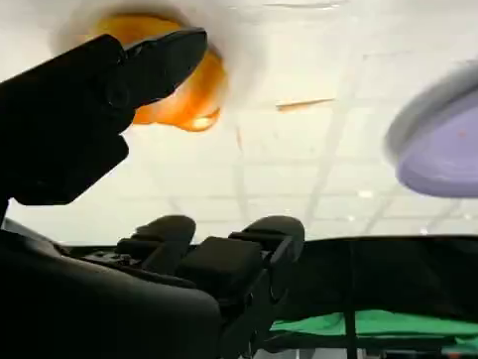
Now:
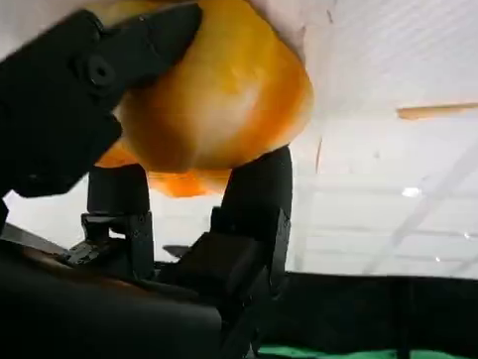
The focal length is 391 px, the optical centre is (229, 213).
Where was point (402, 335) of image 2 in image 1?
[346, 297]
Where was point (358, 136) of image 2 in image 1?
[260, 124]
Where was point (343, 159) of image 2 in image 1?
[255, 140]
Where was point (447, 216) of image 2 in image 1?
[339, 179]
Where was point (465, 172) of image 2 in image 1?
[334, 144]
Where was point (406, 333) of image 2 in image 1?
[350, 297]
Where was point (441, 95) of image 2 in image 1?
[298, 96]
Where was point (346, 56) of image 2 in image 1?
[238, 77]
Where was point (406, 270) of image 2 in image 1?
[331, 232]
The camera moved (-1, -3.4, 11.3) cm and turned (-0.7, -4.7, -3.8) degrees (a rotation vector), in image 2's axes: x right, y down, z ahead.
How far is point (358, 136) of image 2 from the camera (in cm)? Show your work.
Match in image 1: (260, 124)
Lens distortion: small
With the camera's turn undone = (260, 124) rotated by (0.7, 4.7, 3.8) degrees = (299, 121)
Disparity in x = 299 - 358 = -59 px
Pixels from centre = 299 - 229 = 70 px
Depth = (focal length * move right - pixels from centre * move ahead) / disparity = (391 * (-1) - 70 * 11.3) / (-59) = (-391 - 791) / (-59) = -1182 / (-59) = 20.0 cm
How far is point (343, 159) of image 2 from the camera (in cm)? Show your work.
Match in image 1: (255, 140)
Lens distortion: small
With the camera's turn undone = (255, 140) rotated by (0.7, 4.7, 3.8) degrees = (293, 137)
Disparity in x = 293 - 343 = -50 px
Pixels from centre = 293 - 229 = 64 px
Depth = (focal length * move right - pixels from centre * move ahead) / disparity = (391 * (-1) - 64 * 11.3) / (-50) = (-391 - 723.2) / (-50) = -1114.2 / (-50) = 22.3 cm
